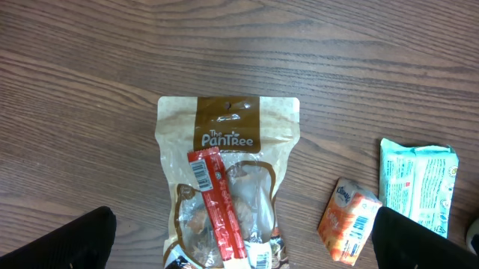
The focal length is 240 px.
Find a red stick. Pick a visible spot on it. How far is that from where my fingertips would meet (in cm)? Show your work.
Where the fingertips would meet: at (238, 220), depth ≈ 9.5 cm
Red stick: at (217, 205), depth ≈ 25.4 cm
Ahead = object depth - fingertip depth = 25.4 - 9.5 = 15.9 cm
Right of the fingertips ≈ -2.3 cm
Down from the fingertips ≈ 4.0 cm
Distance = √(ahead² + right² + down²) = √(15.9² + (-2.3)² + 4.0²) = 16.6 cm
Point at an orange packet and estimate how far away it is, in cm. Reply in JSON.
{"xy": [350, 220], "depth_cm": 24.1}
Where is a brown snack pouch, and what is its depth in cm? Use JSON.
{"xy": [224, 142], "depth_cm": 25.3}
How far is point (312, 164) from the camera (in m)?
0.28
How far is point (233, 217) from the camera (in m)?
0.26
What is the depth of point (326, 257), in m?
0.30
